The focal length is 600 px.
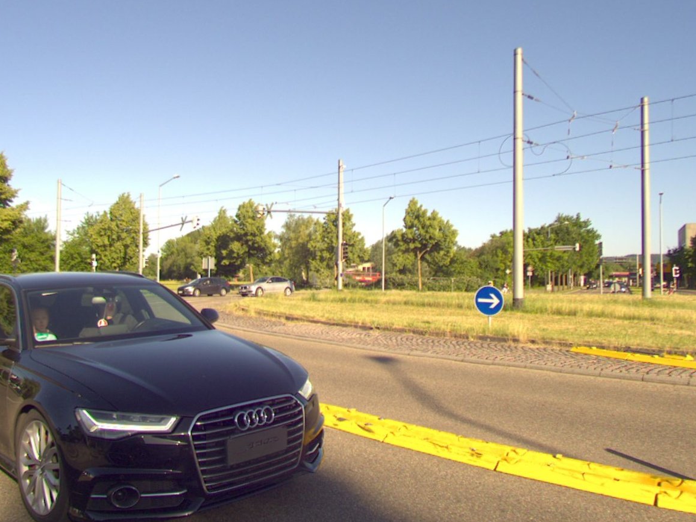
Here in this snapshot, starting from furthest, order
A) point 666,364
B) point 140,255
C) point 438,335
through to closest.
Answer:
1. point 140,255
2. point 438,335
3. point 666,364

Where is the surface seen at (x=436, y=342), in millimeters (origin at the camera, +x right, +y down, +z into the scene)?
(1735, 1575, 12301)

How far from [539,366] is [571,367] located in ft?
1.41

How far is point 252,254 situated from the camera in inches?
2389

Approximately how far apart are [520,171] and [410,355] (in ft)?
39.2

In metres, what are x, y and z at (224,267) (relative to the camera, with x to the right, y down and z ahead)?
(-12.77, 0.72, 61.07)

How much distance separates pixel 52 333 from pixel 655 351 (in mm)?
8981

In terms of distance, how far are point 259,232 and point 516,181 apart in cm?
4090

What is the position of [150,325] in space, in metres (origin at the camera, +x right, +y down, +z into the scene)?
(-1.84, 0.59, 5.43)

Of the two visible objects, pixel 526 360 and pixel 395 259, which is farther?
pixel 395 259

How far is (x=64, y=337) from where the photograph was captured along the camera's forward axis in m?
5.51

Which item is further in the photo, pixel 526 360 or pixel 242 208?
pixel 242 208

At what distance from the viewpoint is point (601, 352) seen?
1009 centimetres

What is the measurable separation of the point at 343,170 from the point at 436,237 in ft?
98.1

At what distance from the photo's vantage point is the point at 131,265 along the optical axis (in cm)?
6063

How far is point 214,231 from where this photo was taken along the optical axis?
67.3 metres

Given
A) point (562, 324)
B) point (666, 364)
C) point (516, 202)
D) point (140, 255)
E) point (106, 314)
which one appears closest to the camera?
point (106, 314)

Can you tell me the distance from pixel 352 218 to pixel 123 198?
82.0 feet

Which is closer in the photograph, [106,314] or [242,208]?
[106,314]

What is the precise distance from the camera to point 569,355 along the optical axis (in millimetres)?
10372

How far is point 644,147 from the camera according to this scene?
26617 mm

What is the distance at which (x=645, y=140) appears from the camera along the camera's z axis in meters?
26.6

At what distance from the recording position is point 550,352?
1088 cm
